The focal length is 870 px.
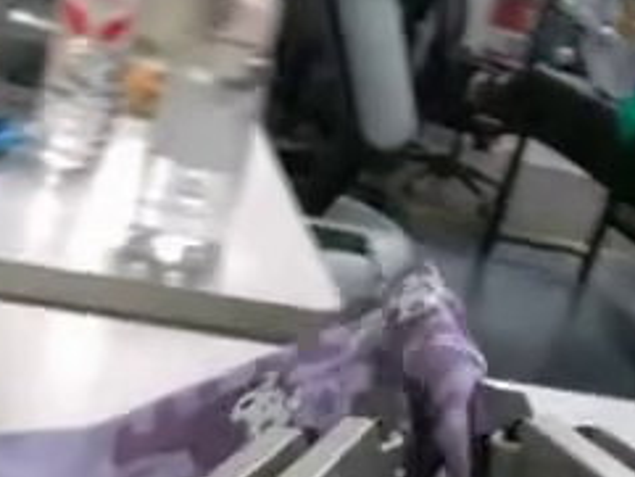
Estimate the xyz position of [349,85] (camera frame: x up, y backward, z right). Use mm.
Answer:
(397, -2243, 86)

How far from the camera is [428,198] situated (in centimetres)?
388.8

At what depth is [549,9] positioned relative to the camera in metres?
5.704

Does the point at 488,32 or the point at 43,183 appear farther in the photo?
the point at 488,32

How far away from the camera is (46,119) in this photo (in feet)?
2.278

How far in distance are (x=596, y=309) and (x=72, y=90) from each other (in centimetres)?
281.8

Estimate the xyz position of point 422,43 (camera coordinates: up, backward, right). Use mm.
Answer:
(881, -3871, 482)

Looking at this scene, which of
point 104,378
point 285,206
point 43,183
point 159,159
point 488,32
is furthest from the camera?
point 488,32

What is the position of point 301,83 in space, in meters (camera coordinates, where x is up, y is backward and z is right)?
(0.516, -2.875, -0.047)

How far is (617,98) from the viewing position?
2701 millimetres

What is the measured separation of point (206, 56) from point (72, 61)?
0.176 m

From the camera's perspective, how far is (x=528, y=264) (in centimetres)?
345.3

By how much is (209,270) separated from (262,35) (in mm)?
160

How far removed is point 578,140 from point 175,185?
2.389 meters

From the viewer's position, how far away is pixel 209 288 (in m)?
0.569

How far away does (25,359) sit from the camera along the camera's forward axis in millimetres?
437

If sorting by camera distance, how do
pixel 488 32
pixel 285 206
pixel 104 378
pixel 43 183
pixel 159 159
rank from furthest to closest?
pixel 488 32, pixel 285 206, pixel 43 183, pixel 159 159, pixel 104 378

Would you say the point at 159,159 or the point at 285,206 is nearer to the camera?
the point at 159,159

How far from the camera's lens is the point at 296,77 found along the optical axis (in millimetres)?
2924

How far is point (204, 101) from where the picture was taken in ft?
1.832

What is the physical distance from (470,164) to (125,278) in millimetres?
3778

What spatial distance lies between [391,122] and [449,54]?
1.684m
